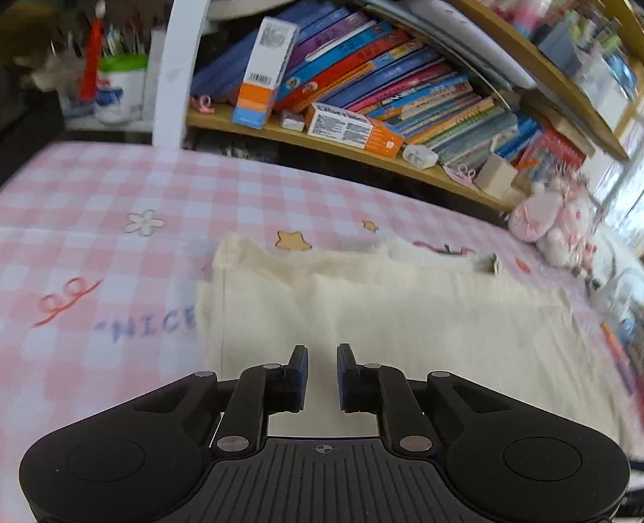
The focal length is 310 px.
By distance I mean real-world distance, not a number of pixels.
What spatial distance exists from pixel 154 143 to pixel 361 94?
304mm

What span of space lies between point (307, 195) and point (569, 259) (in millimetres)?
535

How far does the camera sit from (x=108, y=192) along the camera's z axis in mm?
254

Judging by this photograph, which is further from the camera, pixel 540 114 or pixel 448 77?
pixel 540 114

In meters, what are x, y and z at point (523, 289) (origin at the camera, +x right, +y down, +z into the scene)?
(0.282, 0.036, 0.368)

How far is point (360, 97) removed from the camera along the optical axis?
0.42 m

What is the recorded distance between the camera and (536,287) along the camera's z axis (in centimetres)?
40.5

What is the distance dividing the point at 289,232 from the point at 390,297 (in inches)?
4.42

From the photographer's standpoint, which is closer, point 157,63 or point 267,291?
point 267,291

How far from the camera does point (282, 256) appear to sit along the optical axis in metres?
0.26

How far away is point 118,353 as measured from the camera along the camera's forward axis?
6.14 inches

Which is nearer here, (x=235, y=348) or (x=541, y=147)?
(x=235, y=348)

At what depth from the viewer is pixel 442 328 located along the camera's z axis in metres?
0.27

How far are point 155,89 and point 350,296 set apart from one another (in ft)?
1.28

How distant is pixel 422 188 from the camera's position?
0.50 meters

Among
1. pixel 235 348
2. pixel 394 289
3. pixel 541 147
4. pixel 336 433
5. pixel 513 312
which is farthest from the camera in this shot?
pixel 541 147

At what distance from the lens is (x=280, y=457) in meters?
0.05

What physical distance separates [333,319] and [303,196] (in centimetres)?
17.3

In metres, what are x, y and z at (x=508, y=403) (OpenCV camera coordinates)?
(0.051, 0.038, 0.067)

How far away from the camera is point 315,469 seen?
0.165 ft

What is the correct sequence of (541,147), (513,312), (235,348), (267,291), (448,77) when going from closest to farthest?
(235,348)
(267,291)
(513,312)
(448,77)
(541,147)

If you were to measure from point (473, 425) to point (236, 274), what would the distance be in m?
0.20

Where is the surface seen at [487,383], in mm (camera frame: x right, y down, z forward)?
(147, 107, 233)
